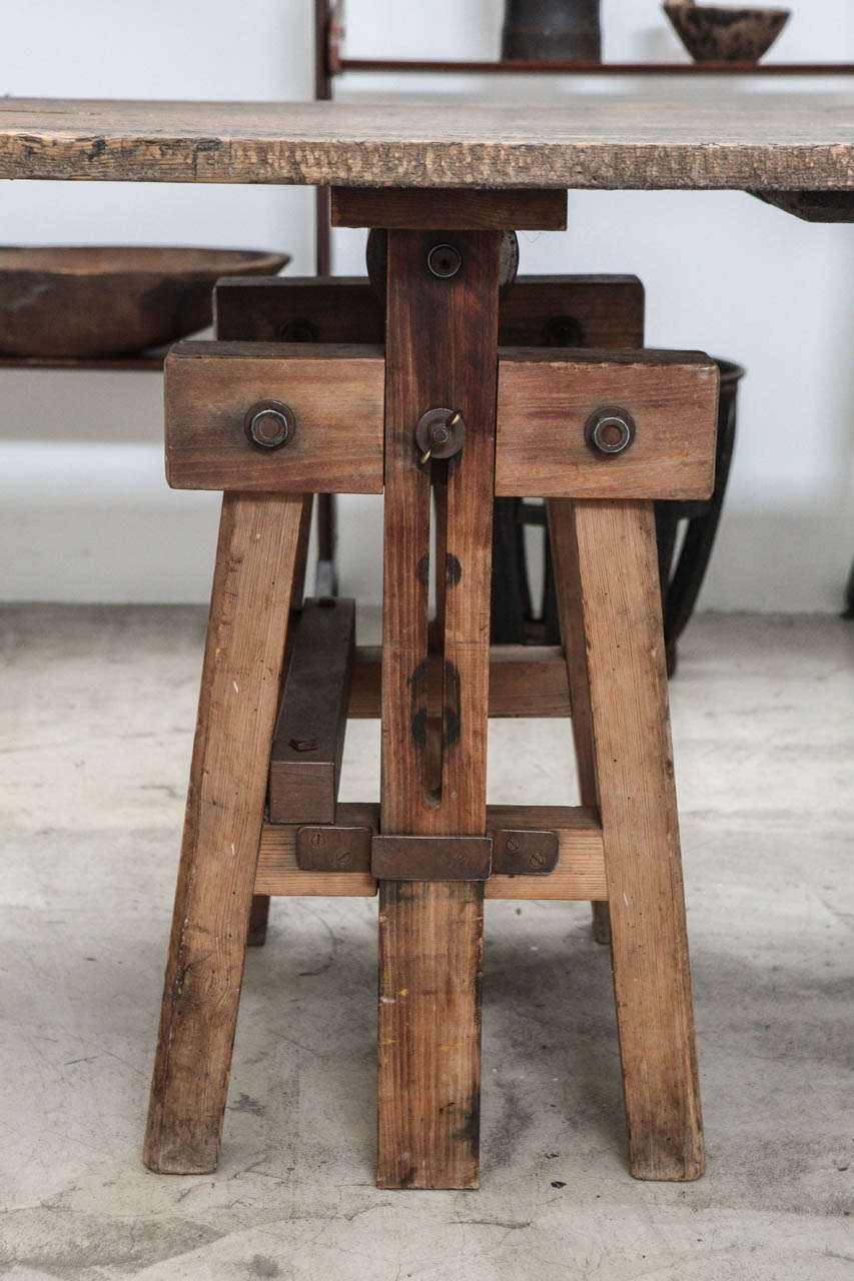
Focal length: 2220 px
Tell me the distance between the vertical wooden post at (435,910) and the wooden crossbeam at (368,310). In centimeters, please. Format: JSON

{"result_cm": 53.7}

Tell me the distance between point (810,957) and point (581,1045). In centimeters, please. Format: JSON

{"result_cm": 27.5}

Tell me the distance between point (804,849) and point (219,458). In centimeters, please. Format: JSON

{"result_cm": 93.6}

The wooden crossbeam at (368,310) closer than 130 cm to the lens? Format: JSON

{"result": false}

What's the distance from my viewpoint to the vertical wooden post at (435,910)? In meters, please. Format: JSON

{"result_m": 1.607}

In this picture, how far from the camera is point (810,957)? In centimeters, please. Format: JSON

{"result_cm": 199.5}

